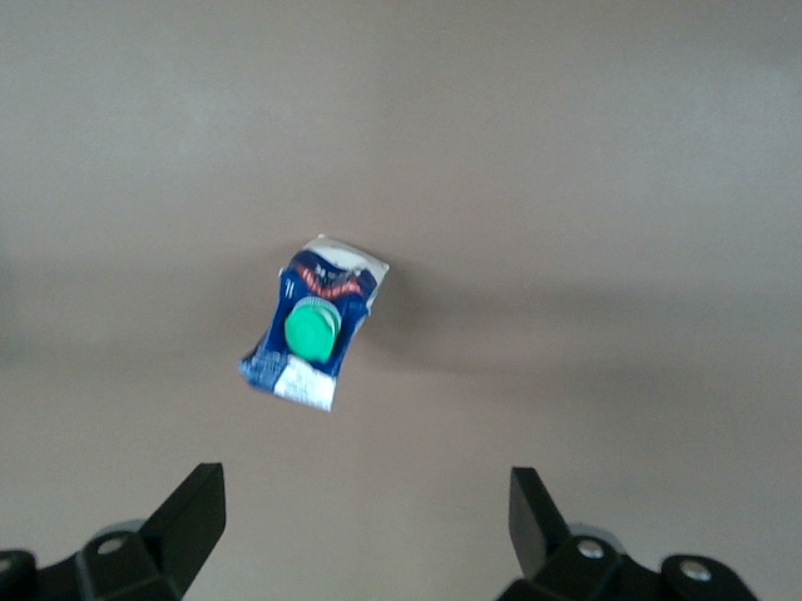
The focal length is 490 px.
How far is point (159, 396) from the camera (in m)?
0.509
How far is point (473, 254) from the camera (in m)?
0.470
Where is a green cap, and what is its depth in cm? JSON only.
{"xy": [313, 324], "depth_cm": 29.6}
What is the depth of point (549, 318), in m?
0.486
